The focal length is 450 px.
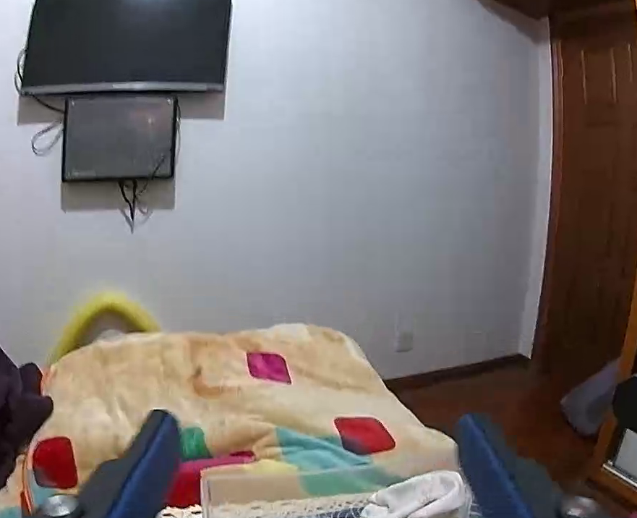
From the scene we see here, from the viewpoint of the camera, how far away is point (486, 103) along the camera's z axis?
2005 millimetres

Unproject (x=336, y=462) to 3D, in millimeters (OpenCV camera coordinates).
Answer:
(25, 280, 570)

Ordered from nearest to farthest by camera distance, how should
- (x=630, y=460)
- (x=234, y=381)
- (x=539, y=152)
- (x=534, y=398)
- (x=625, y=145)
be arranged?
(x=234, y=381)
(x=630, y=460)
(x=625, y=145)
(x=534, y=398)
(x=539, y=152)

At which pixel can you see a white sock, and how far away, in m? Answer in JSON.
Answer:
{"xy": [419, 503], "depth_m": 0.294}

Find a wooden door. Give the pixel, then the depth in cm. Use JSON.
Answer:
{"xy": [603, 210], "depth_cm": 183.3}

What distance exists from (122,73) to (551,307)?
225.8cm

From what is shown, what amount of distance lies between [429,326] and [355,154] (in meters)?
0.882

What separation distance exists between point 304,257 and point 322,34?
35.77 inches

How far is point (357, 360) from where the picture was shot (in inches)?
38.16

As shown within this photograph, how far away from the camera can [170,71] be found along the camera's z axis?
1367mm

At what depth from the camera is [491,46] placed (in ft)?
6.496

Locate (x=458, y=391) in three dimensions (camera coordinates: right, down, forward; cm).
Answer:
(69.0, 63.7, 203.9)

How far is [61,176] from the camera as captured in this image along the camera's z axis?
50.37 inches

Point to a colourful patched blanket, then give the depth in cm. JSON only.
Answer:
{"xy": [249, 383], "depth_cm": 77.4}

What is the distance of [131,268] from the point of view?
1478 millimetres

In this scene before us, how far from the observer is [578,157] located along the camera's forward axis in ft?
6.475

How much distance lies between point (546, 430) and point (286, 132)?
1.627m

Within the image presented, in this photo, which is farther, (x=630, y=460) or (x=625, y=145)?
(x=625, y=145)

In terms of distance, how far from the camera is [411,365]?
2.054 meters

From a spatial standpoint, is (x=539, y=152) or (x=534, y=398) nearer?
(x=534, y=398)
